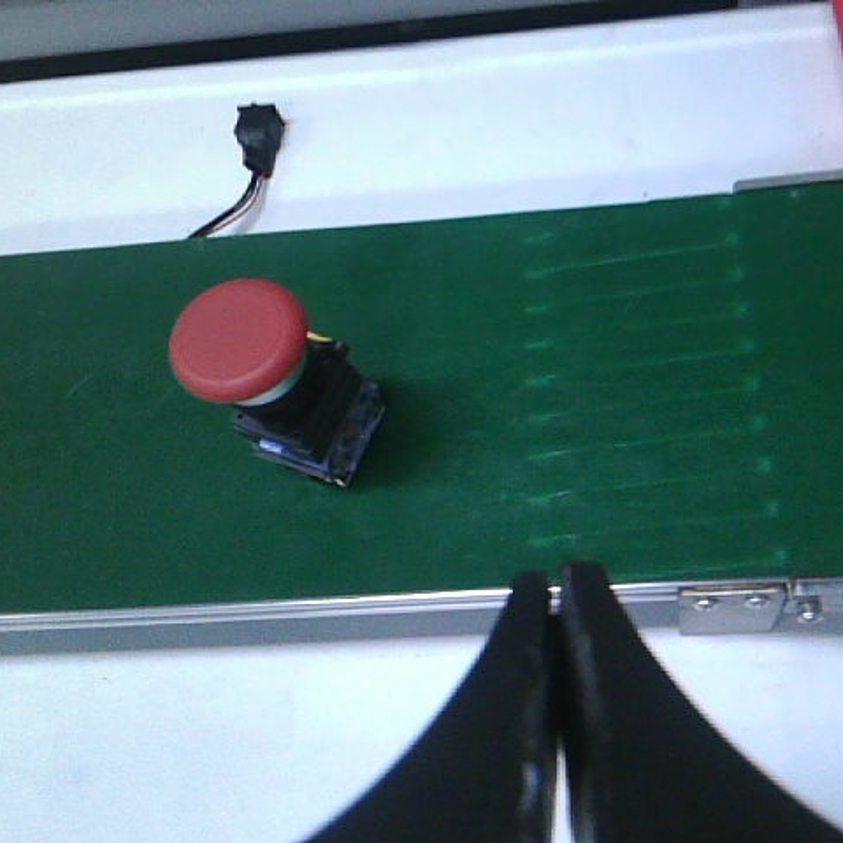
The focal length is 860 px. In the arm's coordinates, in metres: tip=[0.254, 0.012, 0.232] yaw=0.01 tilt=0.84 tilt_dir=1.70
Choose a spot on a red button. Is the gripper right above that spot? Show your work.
Red button: at (237, 338)
Where the gripper would land: (646, 749)
Offset right in the image ≈ -0.096 m
Offset up in the image ≈ 0.096 m
Image right, in the arm's axes = (cos(yaw), sin(yaw)) = (cos(0.01), sin(0.01)) = (1.000, 0.010)
Image up, in the arm's axes = (-sin(yaw), cos(yaw)) = (-0.010, 1.000)
Move = offset right × image right + offset up × image up = -0.096 × (1.000, 0.010) + 0.096 × (-0.010, 1.000) = (-0.097, 0.095) m
Goal = tip + move = (0.254, 0.012) + (-0.097, 0.095) = (0.157, 0.107) m
Length of the move = √((-0.097)² + 0.095²) = 0.136 m
Lined up (within 0.02 m)? 0.136 ≥ 0.02, so no
